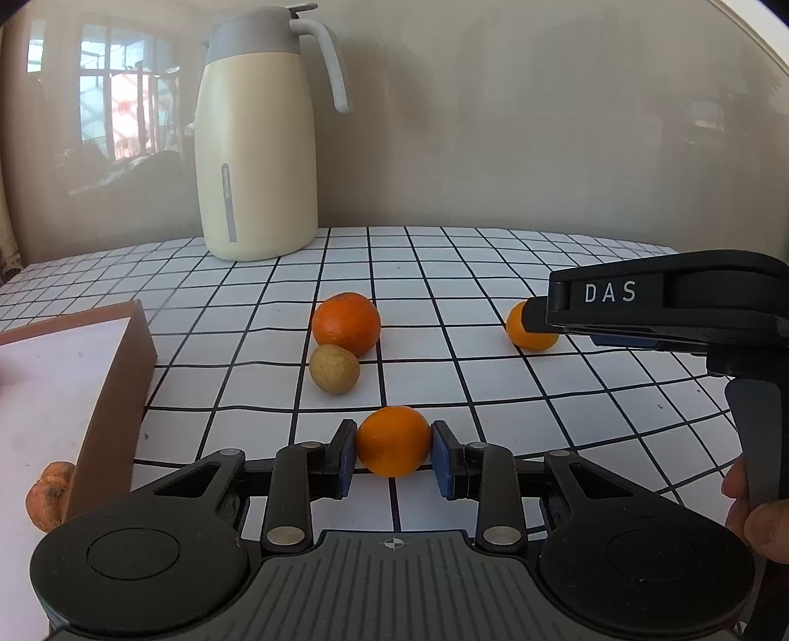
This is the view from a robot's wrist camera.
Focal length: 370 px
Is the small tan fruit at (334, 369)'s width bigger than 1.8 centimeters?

yes

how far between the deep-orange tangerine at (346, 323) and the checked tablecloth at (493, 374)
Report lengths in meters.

0.093

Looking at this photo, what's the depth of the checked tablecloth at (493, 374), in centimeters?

21.9

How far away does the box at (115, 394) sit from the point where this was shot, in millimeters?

139

